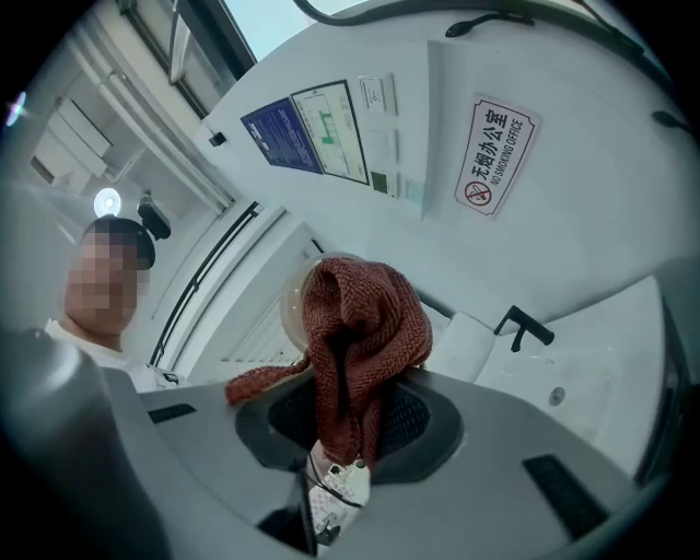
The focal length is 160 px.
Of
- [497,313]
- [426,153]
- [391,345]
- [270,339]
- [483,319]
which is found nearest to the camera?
[391,345]

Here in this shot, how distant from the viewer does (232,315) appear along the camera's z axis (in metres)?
1.37

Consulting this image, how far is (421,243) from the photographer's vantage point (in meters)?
0.61

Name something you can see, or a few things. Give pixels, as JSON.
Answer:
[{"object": "bunched red knitted cloth", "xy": [360, 327]}]

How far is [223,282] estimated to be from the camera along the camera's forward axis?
4.608ft

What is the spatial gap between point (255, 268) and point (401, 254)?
1.26 meters

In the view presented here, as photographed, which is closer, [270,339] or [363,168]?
[363,168]

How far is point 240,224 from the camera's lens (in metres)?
2.08

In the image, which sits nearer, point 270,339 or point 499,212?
point 499,212

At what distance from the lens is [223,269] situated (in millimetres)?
1340

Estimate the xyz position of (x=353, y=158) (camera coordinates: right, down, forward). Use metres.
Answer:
(0.011, -0.343, 0.417)

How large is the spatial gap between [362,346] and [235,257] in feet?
5.57

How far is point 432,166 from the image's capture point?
1.044 feet

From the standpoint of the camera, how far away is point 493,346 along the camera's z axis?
622 mm

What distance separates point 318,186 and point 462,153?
60.5cm

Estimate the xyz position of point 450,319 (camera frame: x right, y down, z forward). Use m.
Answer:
(0.566, 0.242, 0.842)

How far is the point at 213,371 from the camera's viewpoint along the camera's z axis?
149.8 cm

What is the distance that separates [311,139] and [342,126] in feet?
0.55
